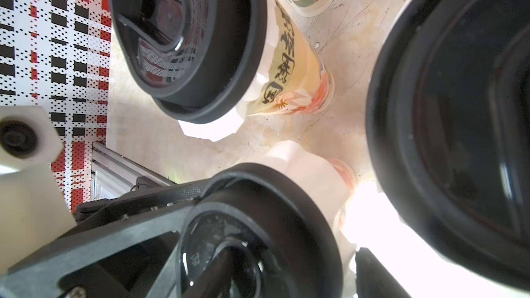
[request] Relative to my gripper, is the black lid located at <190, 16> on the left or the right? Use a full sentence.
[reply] Aligning the TCP with the black lid located at <190, 16> requires a shift to the left.
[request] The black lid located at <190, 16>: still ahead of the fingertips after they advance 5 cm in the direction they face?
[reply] no
